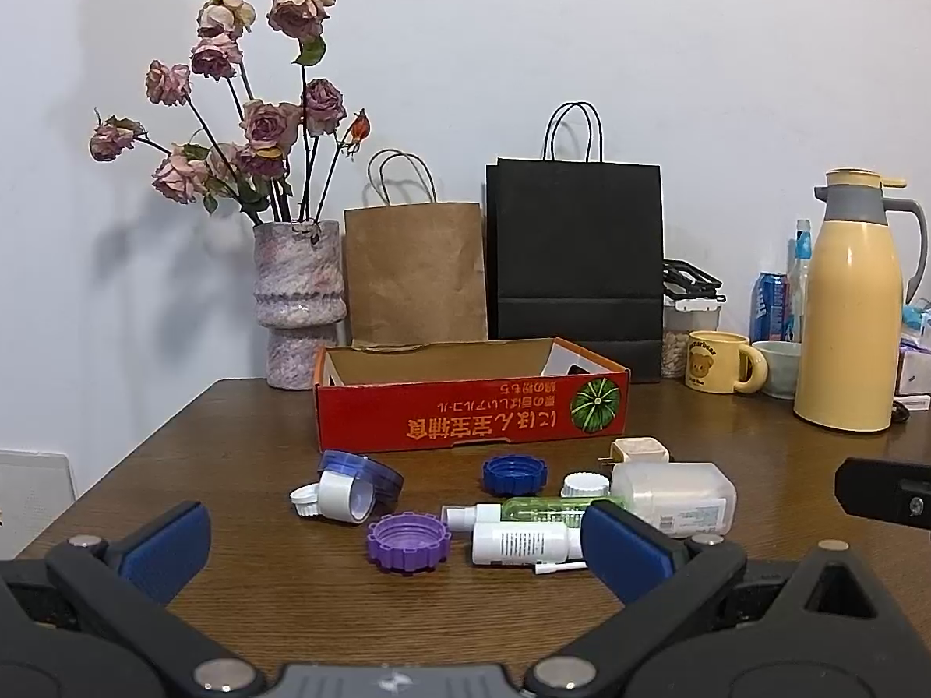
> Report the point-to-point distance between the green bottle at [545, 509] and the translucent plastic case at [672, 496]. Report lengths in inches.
Straight line: 3.6 inches.
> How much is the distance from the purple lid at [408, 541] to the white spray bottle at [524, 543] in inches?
I'd say 2.9 inches.
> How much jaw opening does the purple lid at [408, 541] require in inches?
That'd be about 2.1 inches.
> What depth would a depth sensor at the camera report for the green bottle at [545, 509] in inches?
It's about 14.8 inches away.
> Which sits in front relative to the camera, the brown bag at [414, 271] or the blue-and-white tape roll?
That's the blue-and-white tape roll.
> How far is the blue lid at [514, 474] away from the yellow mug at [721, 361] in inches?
Around 17.5 inches.
